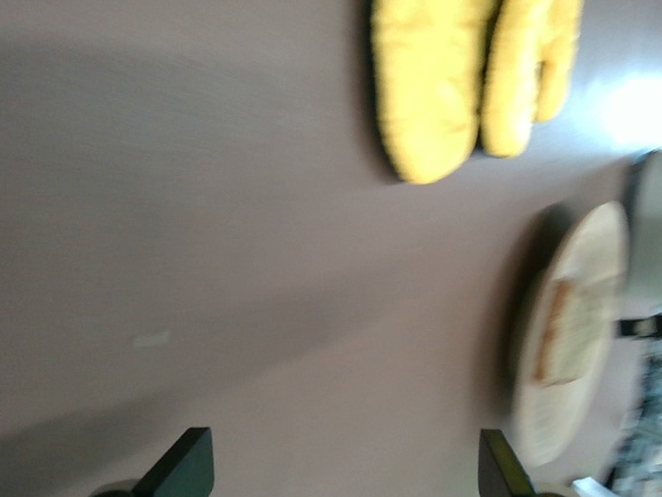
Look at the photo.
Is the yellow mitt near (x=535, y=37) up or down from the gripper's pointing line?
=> up
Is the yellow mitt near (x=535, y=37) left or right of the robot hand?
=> right
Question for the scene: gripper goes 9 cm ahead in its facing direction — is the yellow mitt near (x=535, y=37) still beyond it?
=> yes
